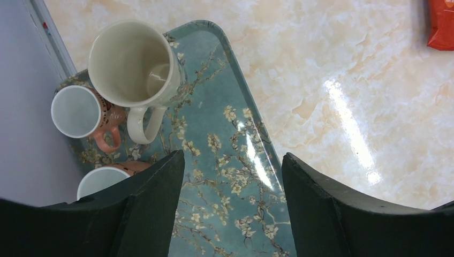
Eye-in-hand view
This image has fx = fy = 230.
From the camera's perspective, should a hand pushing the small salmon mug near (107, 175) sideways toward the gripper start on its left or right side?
left
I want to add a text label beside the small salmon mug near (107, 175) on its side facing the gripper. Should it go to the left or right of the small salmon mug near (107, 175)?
right
